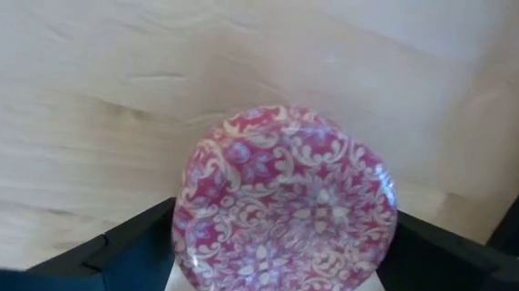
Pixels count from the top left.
**What's the spacing between the jaw tips and the pink patterned round dish located at [287, 237]? I need it in m. No need to be exact. Return JSON.**
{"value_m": 0.03}

